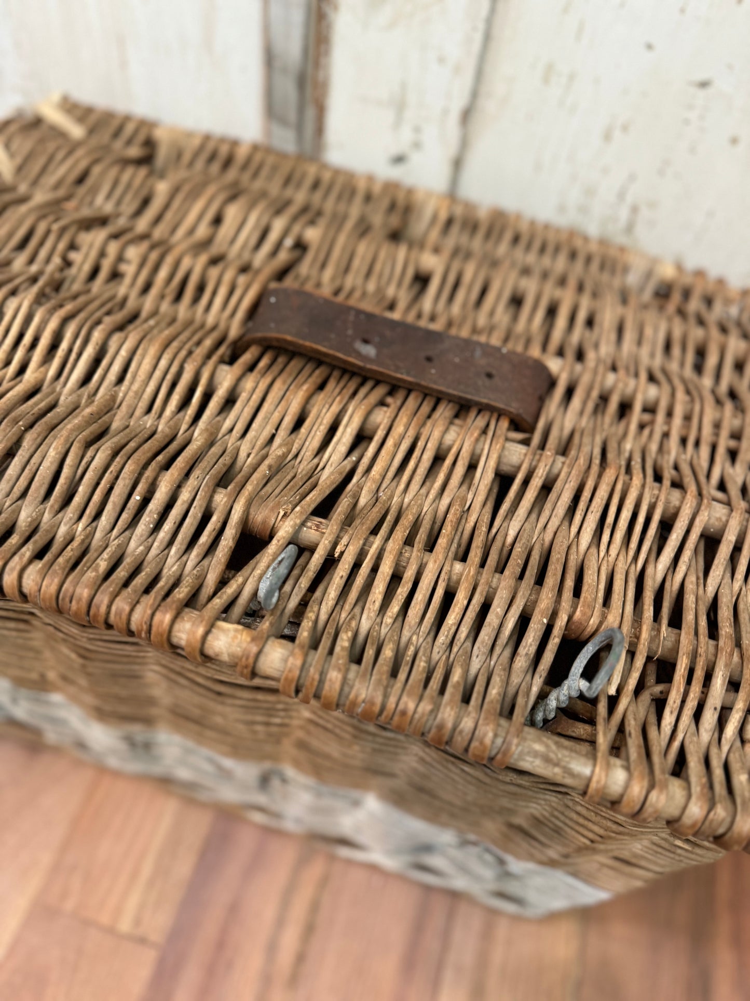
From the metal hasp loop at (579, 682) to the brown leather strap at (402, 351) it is 7.4 inches.
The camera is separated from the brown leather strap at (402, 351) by 19.9 inches.
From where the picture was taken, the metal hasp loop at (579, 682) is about 16.6 inches away.
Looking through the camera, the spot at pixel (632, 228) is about 26.5 inches away.
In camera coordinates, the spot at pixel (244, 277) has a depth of 21.4 inches.
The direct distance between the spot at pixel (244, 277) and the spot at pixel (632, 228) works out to 11.2 inches.
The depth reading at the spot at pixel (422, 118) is 26.0 inches.
